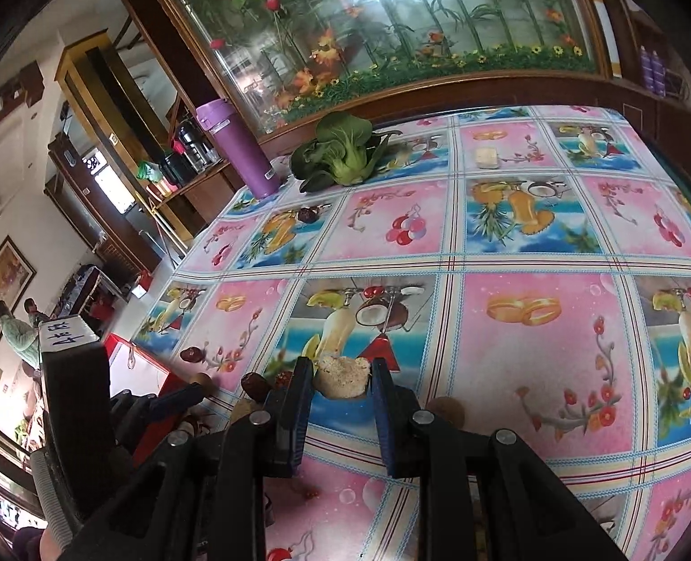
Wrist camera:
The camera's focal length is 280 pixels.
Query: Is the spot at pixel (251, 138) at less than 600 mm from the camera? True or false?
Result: true
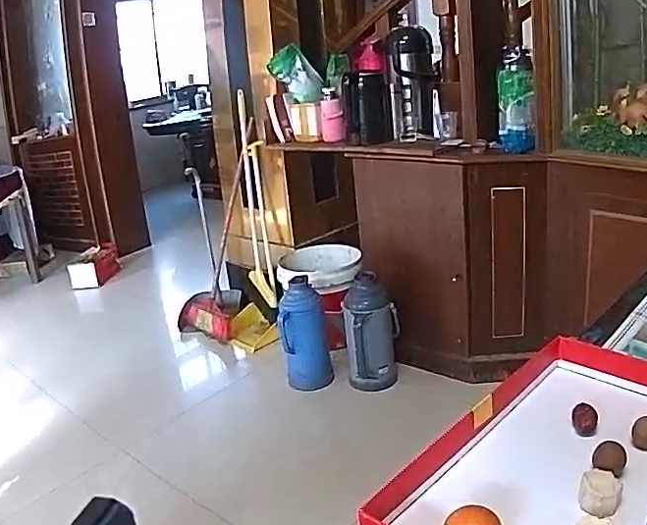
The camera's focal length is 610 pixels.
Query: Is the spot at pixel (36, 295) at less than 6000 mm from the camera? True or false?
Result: true
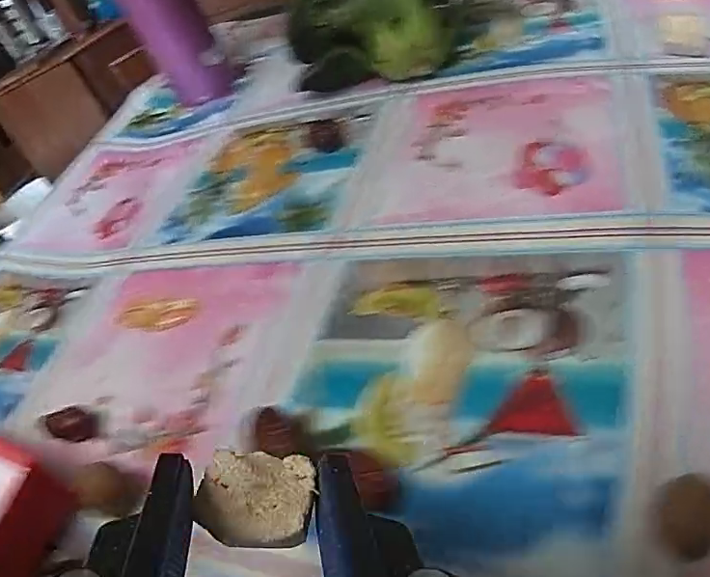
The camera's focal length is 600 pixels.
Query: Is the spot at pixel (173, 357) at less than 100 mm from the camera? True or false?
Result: false
